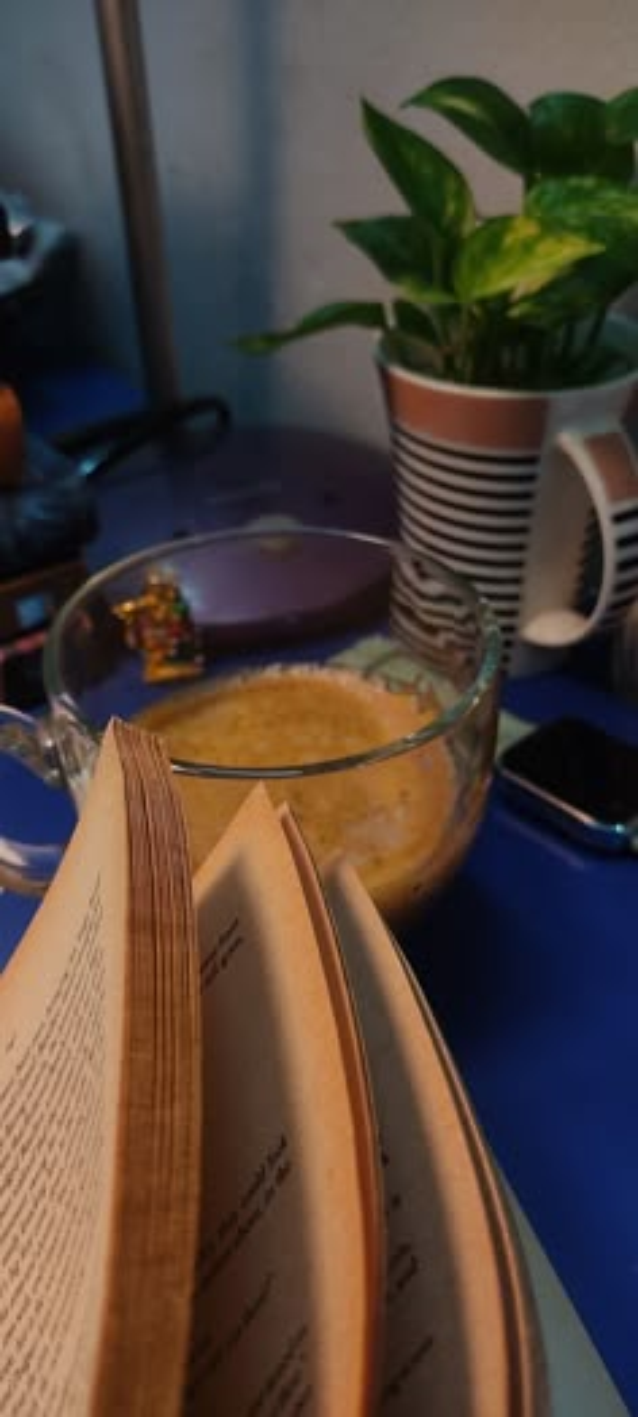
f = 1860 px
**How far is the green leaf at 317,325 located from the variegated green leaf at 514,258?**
2.9 inches

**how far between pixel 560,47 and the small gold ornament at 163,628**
8.3 inches

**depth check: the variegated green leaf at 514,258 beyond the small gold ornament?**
No

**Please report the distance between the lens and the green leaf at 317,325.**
20.8 inches

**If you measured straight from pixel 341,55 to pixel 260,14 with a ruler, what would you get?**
1.9 inches

